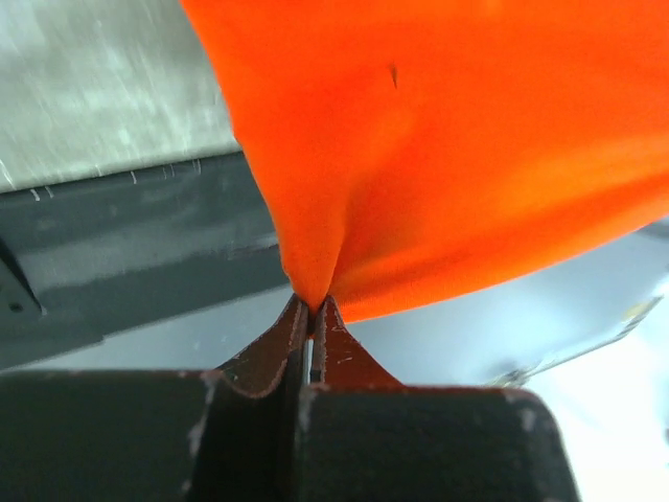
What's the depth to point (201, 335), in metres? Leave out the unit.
0.32
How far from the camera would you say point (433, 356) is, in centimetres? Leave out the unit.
53
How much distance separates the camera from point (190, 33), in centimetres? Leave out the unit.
18
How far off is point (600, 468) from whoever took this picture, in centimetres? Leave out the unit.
83
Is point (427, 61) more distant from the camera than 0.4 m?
No.
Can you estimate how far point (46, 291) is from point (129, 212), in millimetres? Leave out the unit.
75
